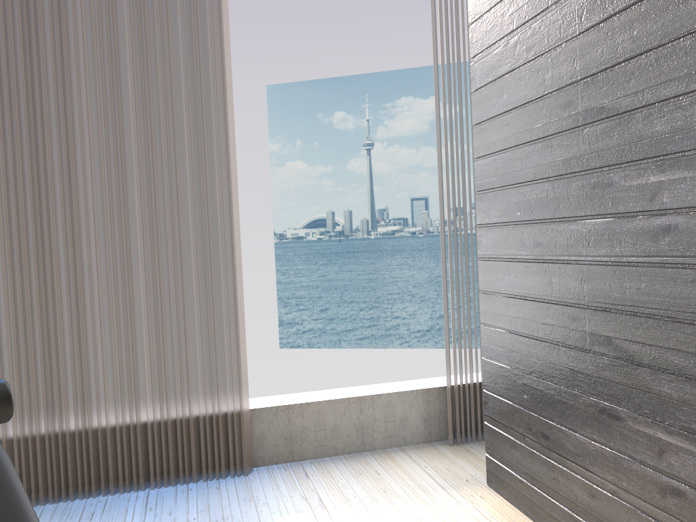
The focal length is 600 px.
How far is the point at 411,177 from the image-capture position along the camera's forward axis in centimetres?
3162

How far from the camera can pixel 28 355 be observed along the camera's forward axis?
234cm

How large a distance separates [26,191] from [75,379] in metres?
0.76

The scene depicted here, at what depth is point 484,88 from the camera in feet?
7.21

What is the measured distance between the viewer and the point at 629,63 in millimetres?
1491

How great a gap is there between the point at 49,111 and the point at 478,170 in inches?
65.6

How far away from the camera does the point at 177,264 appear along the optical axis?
2474 mm

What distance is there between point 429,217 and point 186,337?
96.8ft

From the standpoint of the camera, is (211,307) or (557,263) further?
(211,307)

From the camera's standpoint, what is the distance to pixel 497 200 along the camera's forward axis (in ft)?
7.04

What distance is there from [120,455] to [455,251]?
5.50ft

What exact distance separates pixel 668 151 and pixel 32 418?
2.36 metres

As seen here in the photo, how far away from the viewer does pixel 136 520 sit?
7.18ft

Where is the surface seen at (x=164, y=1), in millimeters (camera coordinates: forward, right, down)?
(2452, -748, -1058)

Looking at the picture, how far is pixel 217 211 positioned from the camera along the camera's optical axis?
8.22ft

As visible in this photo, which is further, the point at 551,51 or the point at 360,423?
the point at 360,423

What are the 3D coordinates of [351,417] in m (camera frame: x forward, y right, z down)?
(2.76, 0.01, 0.72)

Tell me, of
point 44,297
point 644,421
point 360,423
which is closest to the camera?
point 644,421

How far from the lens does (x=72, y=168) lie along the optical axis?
2.36 meters

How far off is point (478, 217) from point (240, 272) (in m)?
1.02

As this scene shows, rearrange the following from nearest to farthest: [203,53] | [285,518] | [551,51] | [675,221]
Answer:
[675,221]
[551,51]
[285,518]
[203,53]

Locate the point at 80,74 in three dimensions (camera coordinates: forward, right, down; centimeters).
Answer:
(237, -105, -73)

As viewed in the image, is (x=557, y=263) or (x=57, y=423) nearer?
(x=557, y=263)
